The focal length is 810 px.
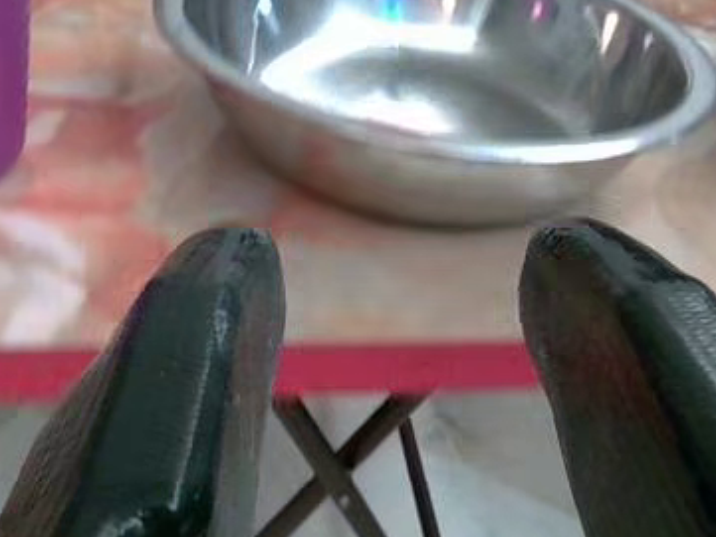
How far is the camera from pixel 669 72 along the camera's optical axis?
25.9 centimetres

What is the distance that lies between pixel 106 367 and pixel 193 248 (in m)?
0.023

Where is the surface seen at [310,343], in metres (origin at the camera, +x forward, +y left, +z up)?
(0.194, 0.011, -0.018)

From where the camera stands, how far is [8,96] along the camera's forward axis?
215mm

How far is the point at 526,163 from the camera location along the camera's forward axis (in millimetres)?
196

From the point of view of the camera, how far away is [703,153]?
28.6 cm

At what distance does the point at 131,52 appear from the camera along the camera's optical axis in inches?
11.80

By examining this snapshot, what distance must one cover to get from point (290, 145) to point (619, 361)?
15.3cm

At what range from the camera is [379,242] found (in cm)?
22.5

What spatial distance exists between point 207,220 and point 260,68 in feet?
0.243

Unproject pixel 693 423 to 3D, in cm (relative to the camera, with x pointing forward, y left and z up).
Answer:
(6.3, -2.6, -1.2)

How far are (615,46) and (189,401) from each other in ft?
0.834

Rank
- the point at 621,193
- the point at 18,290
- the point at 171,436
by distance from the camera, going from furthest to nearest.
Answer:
the point at 621,193 → the point at 18,290 → the point at 171,436

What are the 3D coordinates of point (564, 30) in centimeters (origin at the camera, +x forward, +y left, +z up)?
(28.8, -7.6, 8.7)

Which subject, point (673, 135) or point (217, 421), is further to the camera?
point (673, 135)

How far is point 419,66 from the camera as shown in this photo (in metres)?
0.302

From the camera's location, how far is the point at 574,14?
287 mm

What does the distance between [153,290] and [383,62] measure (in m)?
0.240

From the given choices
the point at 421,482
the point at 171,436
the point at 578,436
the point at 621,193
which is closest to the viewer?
the point at 171,436

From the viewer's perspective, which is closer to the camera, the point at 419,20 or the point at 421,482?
the point at 419,20

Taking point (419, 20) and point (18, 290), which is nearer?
point (18, 290)

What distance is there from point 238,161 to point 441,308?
8.5 cm

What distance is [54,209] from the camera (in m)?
0.223
